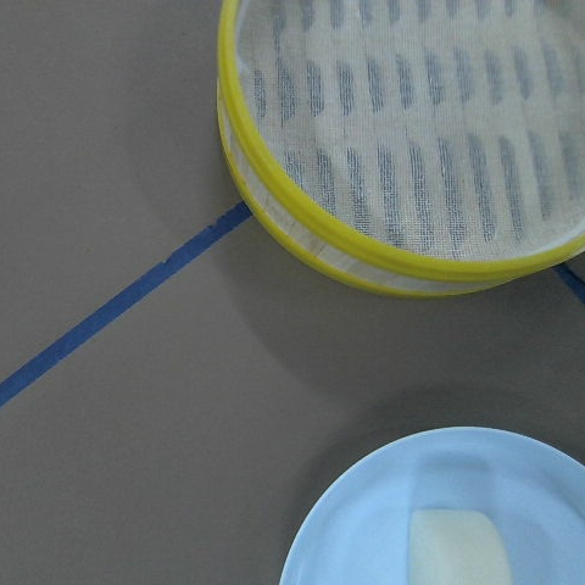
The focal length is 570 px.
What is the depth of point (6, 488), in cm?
28.5
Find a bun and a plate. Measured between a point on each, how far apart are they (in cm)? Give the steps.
Bun: at (460, 549), depth ≈ 25.9 cm
Plate: at (365, 536), depth ≈ 27.7 cm
Gap across the image ≈ 3.9 cm
Depth gap = 27.7 − 25.9 = 1.8 cm
Total distance = √(gap across the image² + depth gap²) = √(3.9² + 1.8²) = 4.3 cm
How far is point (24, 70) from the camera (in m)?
0.318
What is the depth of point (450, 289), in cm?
27.8
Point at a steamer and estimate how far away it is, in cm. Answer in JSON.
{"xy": [425, 135], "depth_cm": 28.7}
